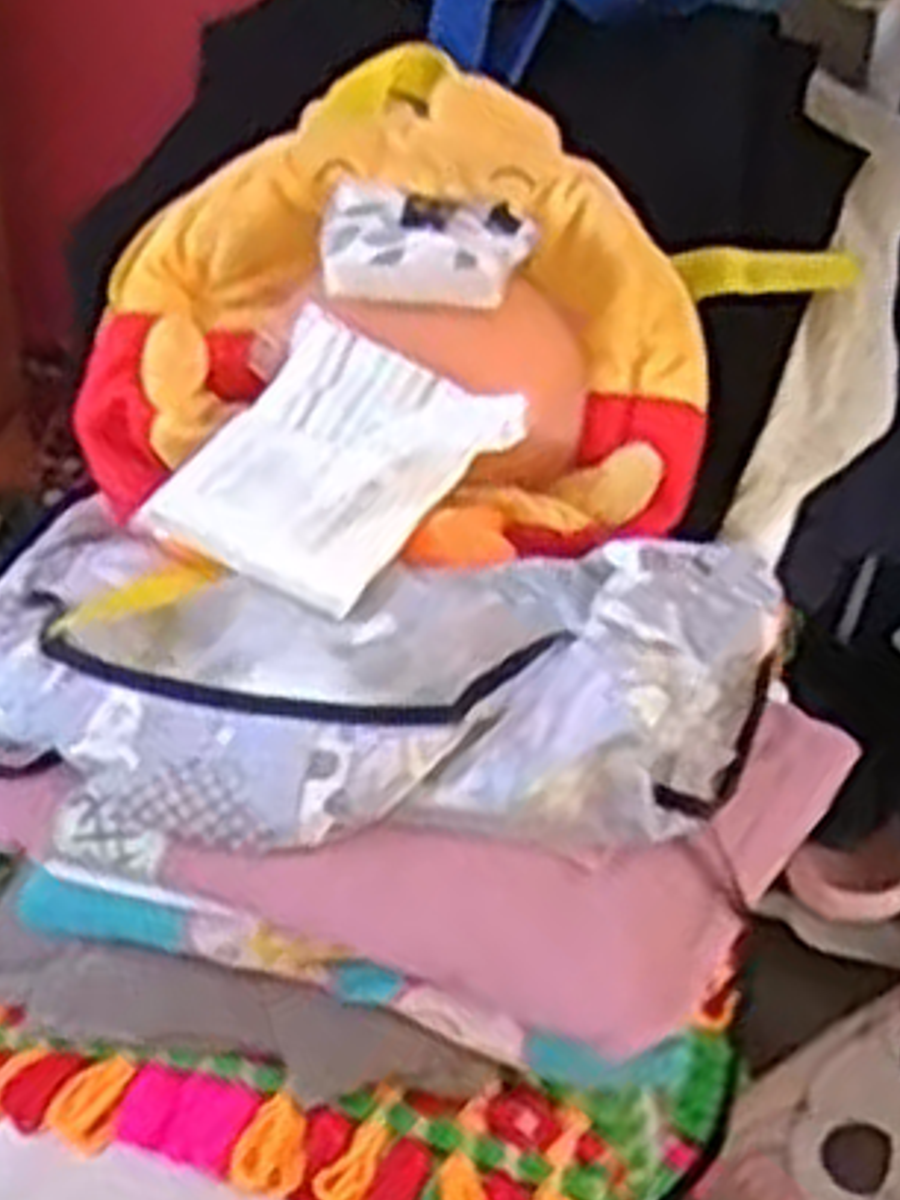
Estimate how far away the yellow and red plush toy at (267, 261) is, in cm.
87.3
